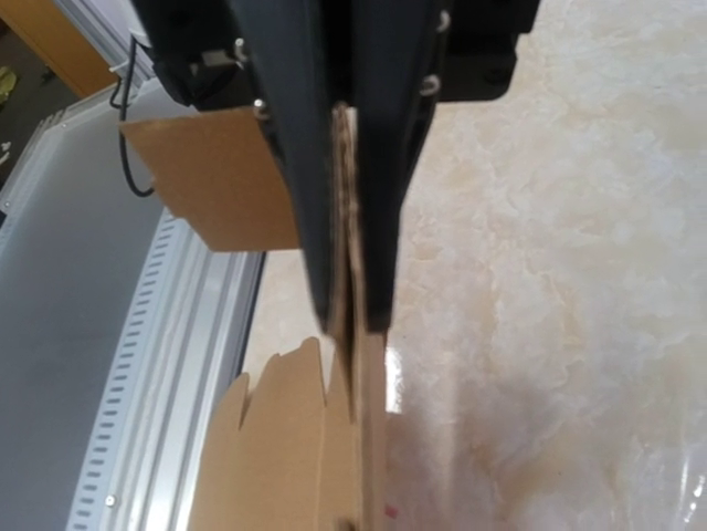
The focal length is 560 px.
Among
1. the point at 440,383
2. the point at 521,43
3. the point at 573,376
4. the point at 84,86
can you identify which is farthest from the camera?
the point at 84,86

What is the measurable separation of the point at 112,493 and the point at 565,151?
432 millimetres

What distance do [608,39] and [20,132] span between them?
12.520 feet

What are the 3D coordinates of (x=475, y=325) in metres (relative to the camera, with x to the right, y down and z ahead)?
(0.081, 0.038, 0.351)

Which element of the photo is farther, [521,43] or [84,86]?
[84,86]

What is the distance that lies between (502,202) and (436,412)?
0.157 metres

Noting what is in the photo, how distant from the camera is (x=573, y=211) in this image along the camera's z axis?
0.363 metres

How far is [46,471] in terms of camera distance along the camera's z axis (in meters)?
0.450

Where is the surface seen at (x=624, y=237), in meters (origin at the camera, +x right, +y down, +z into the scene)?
(0.175, -0.018, 0.336)

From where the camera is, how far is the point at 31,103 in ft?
11.680

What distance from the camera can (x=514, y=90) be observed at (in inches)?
17.78

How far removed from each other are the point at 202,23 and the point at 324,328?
9.8cm

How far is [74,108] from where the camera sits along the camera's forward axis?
908mm

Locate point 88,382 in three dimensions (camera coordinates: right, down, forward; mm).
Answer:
(-240, 107, 488)

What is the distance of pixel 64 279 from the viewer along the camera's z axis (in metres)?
0.606

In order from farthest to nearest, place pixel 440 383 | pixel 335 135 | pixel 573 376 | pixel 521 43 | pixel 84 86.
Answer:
pixel 84 86 > pixel 521 43 > pixel 440 383 > pixel 573 376 > pixel 335 135

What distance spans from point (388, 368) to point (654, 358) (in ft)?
0.534

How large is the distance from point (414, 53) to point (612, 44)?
0.425m

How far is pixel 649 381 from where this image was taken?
28.3cm

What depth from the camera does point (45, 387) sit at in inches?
20.25

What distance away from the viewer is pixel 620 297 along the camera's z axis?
12.47 inches

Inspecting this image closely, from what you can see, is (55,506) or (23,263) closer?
(55,506)

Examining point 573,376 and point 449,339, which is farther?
point 449,339
